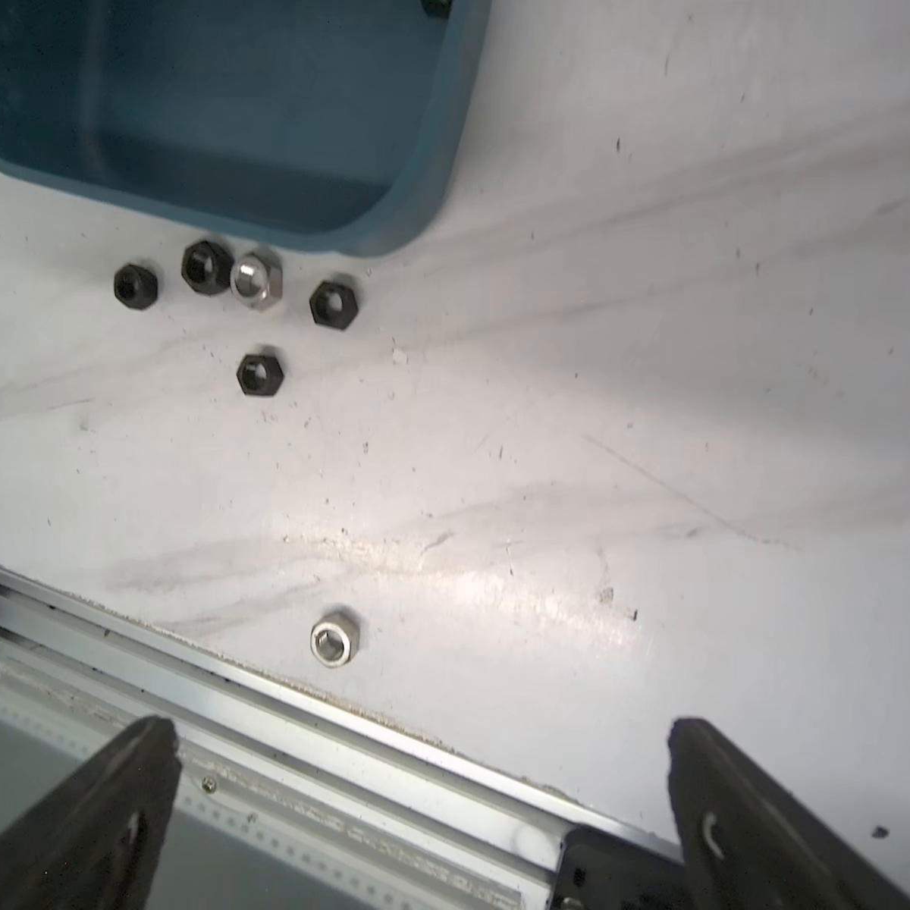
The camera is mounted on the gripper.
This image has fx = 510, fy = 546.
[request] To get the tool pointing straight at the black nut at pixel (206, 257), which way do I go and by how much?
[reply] 4.7 inches to the left / 2.1 inches up
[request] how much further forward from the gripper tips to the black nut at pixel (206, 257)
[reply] ~9.0 inches
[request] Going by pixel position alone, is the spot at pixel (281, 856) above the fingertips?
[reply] no
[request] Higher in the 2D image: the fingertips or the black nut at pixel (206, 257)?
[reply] the black nut at pixel (206, 257)
